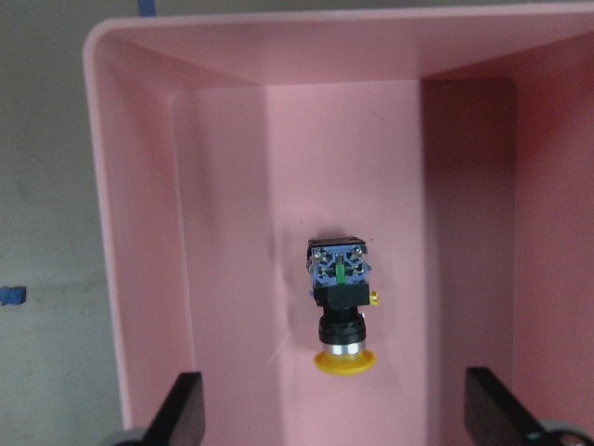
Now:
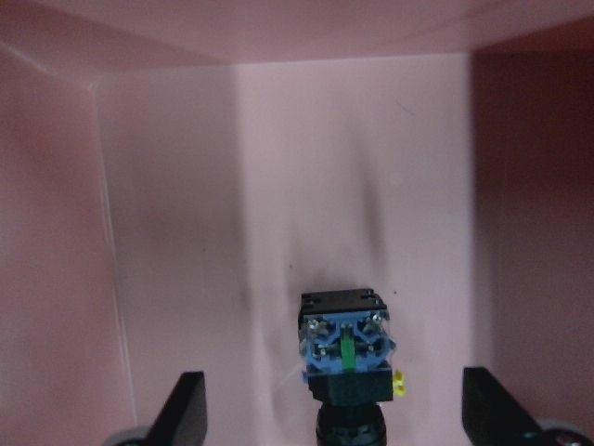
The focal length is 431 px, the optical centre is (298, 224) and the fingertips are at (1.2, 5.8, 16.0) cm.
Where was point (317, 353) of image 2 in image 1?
[320, 273]
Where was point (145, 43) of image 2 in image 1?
[206, 72]
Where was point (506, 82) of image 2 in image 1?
[443, 98]
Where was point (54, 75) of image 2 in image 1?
[152, 93]
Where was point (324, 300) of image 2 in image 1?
[324, 241]
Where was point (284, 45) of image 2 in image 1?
[299, 75]
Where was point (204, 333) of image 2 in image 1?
[241, 269]
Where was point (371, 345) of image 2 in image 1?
[355, 268]
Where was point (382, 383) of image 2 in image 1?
[363, 292]
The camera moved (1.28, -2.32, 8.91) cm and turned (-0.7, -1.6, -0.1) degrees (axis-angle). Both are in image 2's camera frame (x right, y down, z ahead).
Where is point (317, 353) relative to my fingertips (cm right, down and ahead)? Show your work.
Match in image 1: (320, 273)
Lens distortion: small
Corrected for the turn = (320, 273) rotated by (0.7, 1.6, 0.1) degrees = (332, 268)
Shift in y = 268 - 353 = -85 px
Pixels from centre = 268 - 224 = 44 px
Depth = (focal length * move down - pixels from centre * move ahead) / shift = (431 * (-2.32) - 44 * 8.91) / (-85) = (-999.92 - 392.04) / (-85) = -1391.96 / (-85) = 16.4 cm
Right of the camera = (x - centre x) * depth / focal length = (317 - 298) * 16.4 / 431 = 0.7 cm
Down from the camera = (y - centre y) * depth / focal length = (353 - 224) * 16.4 / 431 = 4.9 cm
From the fingertips = (right, down, depth) - fingertips = (0.7, 4.9, 16.4) - (1.2, 5.8, 16.0) = (-0.5, -0.9, 0.4) cm
If I closed now, would that point be between the fingertips? yes
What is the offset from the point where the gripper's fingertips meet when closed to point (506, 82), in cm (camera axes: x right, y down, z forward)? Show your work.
Match in image 1: (443, 98)
Lens distortion: small
Corrected for the turn = (443, 98) rotated by (0.7, 1.6, 0.1) degrees = (457, 91)
Shift in x = 457 - 506 = -49 px
Pixels from centre = 457 - 298 = 159 px
Depth = (focal length * move right - pixels from centre * move ahead) / shift = (431 * 1.28 - 159 * 8.91) / (-49) = (551.68 - 1416.69) / (-49) = -865.01 / (-49) = 17.7 cm
Right of the camera = (x - centre x) * depth / focal length = (506 - 298) * 17.7 / 431 = 8.5 cm
Down from the camera = (y - centre y) * depth / focal length = (82 - 224) * 17.7 / 431 = -5.8 cm
From the fingertips = (right, down, depth) - fingertips = (8.5, -5.8, 17.7) - (1.2, 5.8, 16.0) = (7.3, -11.6, 1.7) cm
If I closed now, would that point be between the fingertips? no
